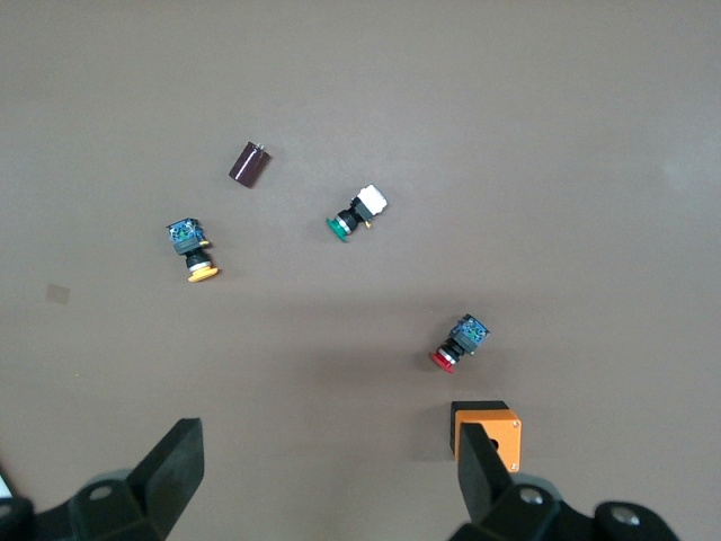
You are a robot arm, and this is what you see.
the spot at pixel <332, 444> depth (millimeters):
619
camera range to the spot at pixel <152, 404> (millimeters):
610
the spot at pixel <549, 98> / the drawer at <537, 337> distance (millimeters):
No drawer visible
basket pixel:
Not in view
